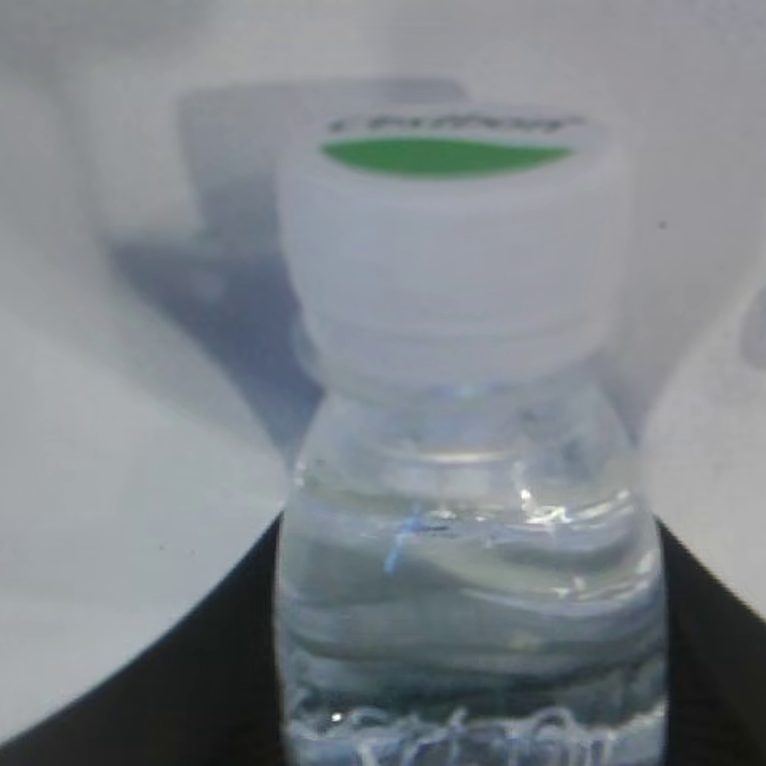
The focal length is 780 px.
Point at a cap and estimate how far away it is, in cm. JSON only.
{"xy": [449, 224], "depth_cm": 10.3}
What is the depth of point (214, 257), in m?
0.12
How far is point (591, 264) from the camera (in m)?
0.11
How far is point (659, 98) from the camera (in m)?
0.10
